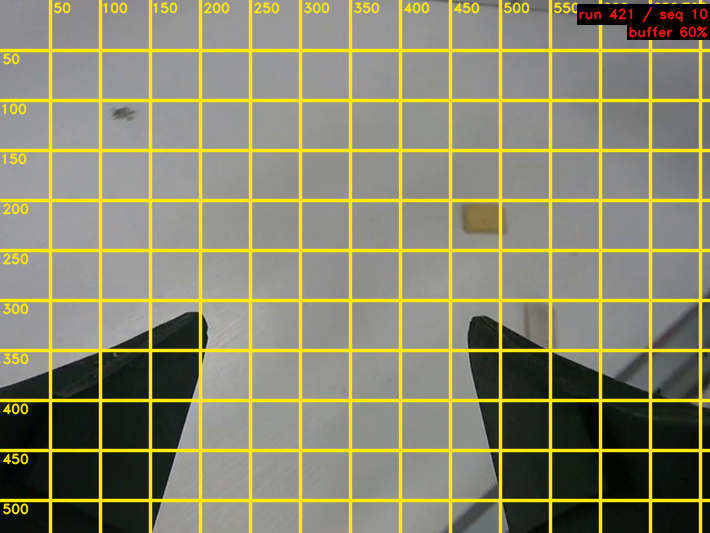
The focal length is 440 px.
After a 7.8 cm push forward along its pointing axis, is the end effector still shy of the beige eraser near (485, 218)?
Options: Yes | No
Yes
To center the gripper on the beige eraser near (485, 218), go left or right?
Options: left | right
right
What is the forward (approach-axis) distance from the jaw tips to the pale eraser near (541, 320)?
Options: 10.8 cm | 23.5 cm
10.8 cm
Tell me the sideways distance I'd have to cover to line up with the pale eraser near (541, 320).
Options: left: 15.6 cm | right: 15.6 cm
right: 15.6 cm
